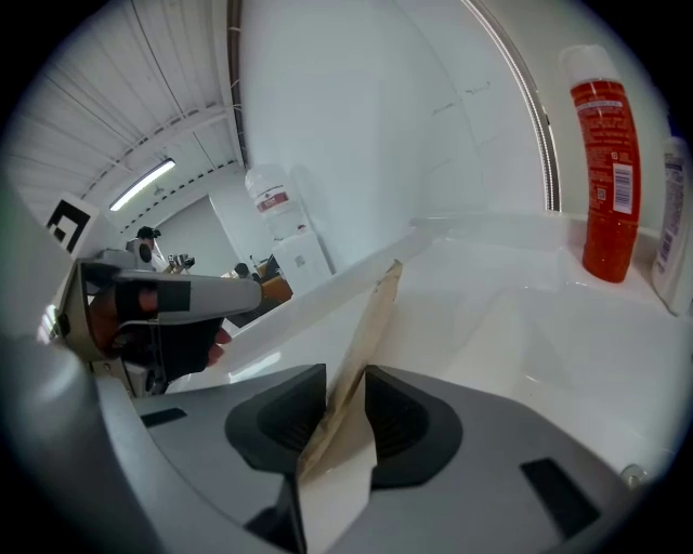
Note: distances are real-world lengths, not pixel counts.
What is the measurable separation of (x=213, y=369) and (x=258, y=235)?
3.229 m

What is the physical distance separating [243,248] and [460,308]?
350.3 centimetres

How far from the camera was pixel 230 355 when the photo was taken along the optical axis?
183mm

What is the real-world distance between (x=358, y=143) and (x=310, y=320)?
1.510 ft

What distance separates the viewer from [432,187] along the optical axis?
0.283 m

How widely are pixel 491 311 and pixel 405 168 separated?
1.086ft

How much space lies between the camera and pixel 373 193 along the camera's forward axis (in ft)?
1.419

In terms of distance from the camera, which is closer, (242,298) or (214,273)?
(242,298)

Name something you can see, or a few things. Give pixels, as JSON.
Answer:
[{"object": "packet", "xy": [366, 335]}]

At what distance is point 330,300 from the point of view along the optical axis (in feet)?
0.775

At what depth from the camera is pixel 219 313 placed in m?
0.096

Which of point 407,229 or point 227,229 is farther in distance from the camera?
point 227,229

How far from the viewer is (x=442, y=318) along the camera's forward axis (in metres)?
0.151

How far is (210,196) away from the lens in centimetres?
238.8

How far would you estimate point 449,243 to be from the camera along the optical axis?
268mm

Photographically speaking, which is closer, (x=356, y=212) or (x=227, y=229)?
(x=356, y=212)

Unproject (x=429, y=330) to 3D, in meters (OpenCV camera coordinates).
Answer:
(0.081, 0.048, 0.146)

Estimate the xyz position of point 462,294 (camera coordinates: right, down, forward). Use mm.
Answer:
(133, 15, 163)
